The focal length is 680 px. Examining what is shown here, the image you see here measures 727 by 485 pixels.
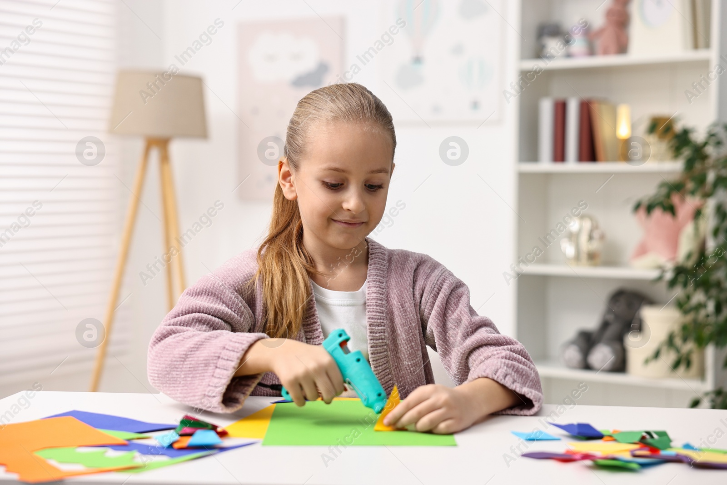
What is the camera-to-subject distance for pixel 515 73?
97.3 inches

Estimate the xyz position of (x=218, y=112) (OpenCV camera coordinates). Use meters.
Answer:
(-0.68, -0.61, 3.17)

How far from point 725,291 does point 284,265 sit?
1531 millimetres

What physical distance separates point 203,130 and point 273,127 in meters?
0.34

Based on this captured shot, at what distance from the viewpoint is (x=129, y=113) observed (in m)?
2.72

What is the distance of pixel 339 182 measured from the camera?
108 cm

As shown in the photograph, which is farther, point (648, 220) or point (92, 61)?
point (92, 61)

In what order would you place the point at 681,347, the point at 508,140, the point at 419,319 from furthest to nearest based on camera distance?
the point at 508,140, the point at 681,347, the point at 419,319

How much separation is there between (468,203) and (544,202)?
30 cm

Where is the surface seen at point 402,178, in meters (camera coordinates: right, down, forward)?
(0.16, -0.27, 2.84)

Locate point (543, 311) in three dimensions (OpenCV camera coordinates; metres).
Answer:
(0.72, 0.27, 2.70)

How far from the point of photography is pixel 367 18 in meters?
2.88

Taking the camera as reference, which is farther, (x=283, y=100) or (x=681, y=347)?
(x=283, y=100)

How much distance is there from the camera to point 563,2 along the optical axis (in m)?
2.63

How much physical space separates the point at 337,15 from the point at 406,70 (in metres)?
0.40

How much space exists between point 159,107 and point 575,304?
6.03 ft

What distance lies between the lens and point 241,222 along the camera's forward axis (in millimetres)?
3148

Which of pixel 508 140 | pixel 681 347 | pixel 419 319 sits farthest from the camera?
pixel 508 140

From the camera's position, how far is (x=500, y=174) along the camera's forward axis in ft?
8.88

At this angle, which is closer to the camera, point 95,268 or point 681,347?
point 681,347

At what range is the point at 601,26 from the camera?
253 centimetres

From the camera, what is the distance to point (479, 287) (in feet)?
9.05

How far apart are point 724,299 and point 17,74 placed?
8.70ft
